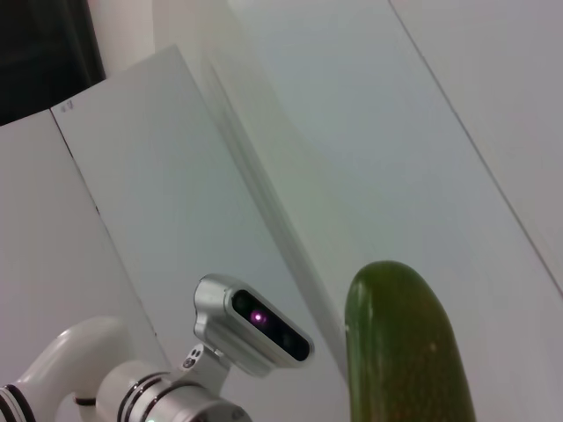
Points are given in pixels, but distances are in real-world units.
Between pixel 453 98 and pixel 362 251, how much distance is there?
0.404 m

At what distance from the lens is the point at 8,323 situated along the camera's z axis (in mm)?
1289

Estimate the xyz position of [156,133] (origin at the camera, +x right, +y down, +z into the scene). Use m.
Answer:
(-0.324, -0.198, 1.321)

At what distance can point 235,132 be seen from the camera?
4.230 ft

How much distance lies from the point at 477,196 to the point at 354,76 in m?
0.220

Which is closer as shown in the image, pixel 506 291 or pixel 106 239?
pixel 506 291

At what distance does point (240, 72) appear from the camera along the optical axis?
41.95 inches

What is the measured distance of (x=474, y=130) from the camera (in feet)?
1.678

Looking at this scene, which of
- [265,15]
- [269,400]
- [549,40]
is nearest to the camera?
[549,40]

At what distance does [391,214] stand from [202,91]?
0.813 meters

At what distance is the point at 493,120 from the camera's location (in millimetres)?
484

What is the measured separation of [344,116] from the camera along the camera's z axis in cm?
73.5

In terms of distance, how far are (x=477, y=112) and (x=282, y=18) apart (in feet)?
1.271

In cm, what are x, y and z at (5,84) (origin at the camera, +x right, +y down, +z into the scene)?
(-199.7, -91.3, 381.5)

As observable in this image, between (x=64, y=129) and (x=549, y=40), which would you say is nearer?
(x=549, y=40)

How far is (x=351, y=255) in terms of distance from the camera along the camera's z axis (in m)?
0.935

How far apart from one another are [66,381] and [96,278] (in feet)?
3.116

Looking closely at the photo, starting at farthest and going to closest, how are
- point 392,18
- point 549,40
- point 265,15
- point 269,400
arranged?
point 269,400, point 265,15, point 392,18, point 549,40

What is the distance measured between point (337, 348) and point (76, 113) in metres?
0.861

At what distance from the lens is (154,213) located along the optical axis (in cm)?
130.2

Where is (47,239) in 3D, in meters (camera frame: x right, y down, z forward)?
(-0.586, 0.064, 1.312)

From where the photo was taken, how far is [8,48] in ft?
11.645
